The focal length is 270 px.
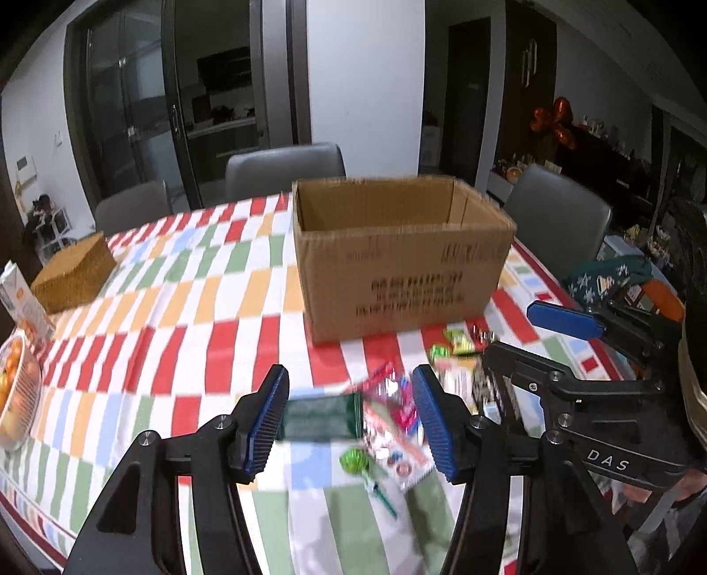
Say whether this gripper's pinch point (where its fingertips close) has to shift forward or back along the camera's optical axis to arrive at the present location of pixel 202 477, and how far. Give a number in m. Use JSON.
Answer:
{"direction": "back", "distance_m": 0.076}

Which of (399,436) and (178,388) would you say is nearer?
(399,436)

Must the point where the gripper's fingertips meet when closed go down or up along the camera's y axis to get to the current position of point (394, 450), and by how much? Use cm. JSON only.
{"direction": "down", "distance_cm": 10.3}

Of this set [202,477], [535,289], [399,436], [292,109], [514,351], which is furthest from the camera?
[292,109]

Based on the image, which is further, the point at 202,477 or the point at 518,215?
the point at 518,215

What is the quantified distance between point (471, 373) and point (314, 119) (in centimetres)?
135.9

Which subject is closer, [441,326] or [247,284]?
[441,326]

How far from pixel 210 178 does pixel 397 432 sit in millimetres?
3686

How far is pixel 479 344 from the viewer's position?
31.8 cm

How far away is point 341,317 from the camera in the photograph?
293mm

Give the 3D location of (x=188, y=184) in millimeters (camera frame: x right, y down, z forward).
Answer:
(-976, -699, 1313)

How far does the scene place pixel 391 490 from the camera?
0.664 ft

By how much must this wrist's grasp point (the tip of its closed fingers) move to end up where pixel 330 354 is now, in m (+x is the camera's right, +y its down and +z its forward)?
(-0.024, 0.029, 0.185)

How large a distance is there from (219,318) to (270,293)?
8.5cm

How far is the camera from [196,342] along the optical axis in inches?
12.85

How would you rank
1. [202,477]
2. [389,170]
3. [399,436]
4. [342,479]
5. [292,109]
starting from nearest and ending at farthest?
1. [202,477]
2. [342,479]
3. [399,436]
4. [292,109]
5. [389,170]

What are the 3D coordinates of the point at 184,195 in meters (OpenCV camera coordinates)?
(-1.051, -0.668, 1.401)

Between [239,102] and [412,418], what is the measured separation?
3.77m

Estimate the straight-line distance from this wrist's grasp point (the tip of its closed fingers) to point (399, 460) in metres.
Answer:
0.15

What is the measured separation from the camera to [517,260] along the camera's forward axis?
1.497ft

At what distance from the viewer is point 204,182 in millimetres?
2952

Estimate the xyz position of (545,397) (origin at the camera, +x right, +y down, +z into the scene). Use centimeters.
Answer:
(8.6, 4.3, 9.2)

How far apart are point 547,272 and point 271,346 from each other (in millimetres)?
510

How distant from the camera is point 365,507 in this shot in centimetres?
19.1

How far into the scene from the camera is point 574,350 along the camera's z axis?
0.30 m

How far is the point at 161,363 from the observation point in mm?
297

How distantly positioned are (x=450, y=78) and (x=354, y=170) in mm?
2590
